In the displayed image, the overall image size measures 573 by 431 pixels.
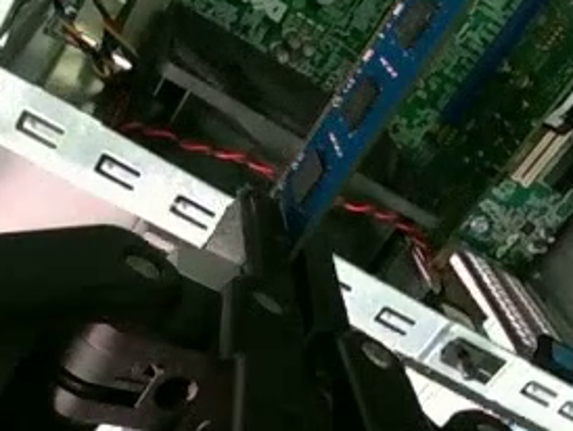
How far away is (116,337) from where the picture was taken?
103mm

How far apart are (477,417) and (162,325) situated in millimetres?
49

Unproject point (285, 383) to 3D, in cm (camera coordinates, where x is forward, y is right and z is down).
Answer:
(9.8, 0.0, 2.0)

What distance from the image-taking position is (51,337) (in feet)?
0.33

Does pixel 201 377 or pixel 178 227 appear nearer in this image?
pixel 201 377

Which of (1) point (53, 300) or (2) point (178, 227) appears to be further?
(2) point (178, 227)

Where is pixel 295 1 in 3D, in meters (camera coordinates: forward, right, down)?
(0.355, 0.003, -0.088)

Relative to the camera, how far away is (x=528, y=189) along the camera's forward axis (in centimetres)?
40.0

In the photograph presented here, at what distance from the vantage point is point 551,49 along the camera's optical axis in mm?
328

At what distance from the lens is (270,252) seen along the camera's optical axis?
0.14 metres

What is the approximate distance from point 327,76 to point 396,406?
26.8 centimetres

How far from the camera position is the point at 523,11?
35.9 cm

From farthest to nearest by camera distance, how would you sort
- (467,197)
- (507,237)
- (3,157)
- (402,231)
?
(507,237)
(3,157)
(467,197)
(402,231)

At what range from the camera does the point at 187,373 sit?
109 mm

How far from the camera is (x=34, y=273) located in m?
0.10

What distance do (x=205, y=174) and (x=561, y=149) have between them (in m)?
0.22

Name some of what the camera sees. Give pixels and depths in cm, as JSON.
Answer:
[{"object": "stick", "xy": [417, 13], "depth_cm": 15.1}]

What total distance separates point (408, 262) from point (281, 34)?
14.6 centimetres
